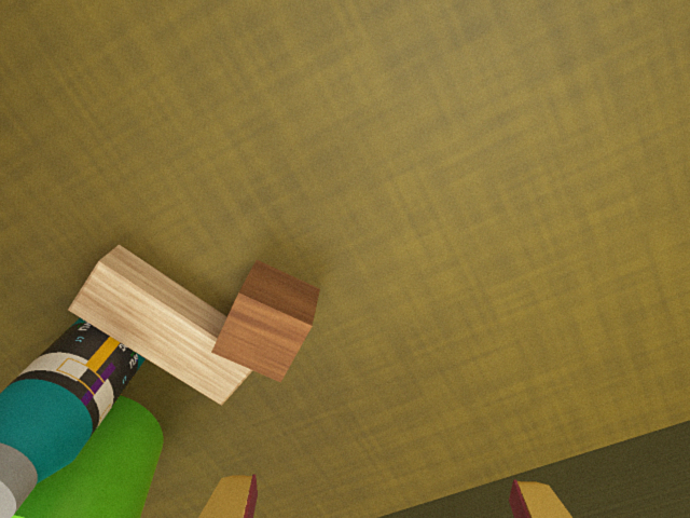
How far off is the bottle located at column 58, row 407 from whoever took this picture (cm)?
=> Estimated at 21.1 cm.
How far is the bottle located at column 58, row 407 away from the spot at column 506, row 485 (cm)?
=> I get 60.9 cm.
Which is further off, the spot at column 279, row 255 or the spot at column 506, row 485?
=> The spot at column 506, row 485 is further.
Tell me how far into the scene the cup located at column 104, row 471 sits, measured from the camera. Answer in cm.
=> Maybe 25.1 cm.
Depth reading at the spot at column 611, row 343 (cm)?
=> Somewhere near 26.8 cm.
